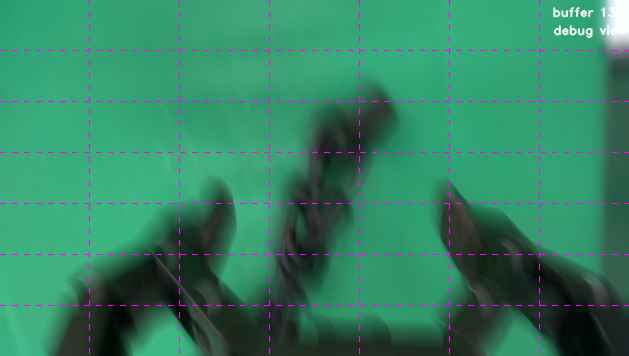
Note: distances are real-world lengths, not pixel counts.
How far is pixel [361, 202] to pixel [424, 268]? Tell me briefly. Straight line: 72 mm.
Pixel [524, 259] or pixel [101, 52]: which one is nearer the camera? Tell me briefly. Going with pixel [524, 259].
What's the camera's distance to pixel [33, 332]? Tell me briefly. Around 262 mm.
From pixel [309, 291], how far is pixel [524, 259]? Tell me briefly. Roughly 176 mm in a straight line.
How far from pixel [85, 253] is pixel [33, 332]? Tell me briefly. Somewhere around 88 mm.
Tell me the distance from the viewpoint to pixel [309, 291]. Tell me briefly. Roughly 250 mm from the viewpoint.
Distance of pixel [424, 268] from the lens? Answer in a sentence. I'd say 245 mm.
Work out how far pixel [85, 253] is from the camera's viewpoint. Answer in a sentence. That's 247 mm.
